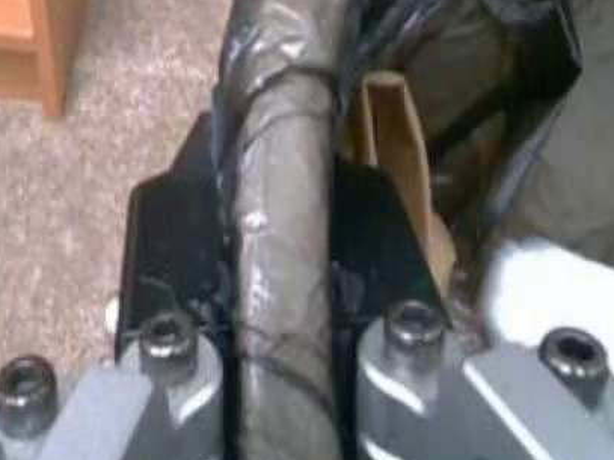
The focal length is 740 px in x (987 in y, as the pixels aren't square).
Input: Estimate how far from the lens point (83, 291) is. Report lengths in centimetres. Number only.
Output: 54.2
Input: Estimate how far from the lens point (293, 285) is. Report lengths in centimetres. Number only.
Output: 10.5
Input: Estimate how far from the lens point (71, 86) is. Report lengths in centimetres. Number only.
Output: 61.8
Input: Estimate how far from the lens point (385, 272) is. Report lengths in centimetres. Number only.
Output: 11.7
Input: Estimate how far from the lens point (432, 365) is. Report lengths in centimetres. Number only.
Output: 10.2
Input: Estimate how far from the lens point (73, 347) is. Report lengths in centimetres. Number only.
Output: 52.4
